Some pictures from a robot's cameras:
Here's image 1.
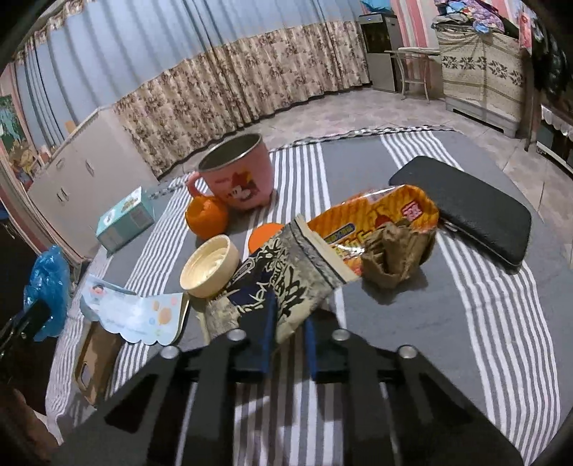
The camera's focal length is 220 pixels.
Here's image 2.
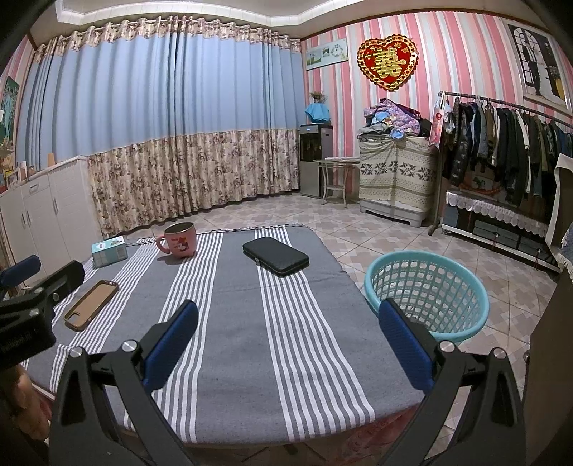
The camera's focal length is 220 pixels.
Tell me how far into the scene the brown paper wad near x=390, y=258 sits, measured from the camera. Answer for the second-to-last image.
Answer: About 126 millimeters.
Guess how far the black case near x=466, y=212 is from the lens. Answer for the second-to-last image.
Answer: 138 millimeters or so.
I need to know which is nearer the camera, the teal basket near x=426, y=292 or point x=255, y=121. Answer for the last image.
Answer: Pretty sure it's the teal basket near x=426, y=292.
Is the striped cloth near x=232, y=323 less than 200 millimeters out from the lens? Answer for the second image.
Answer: Nope
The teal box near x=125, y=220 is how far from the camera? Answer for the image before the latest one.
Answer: 283 millimeters.
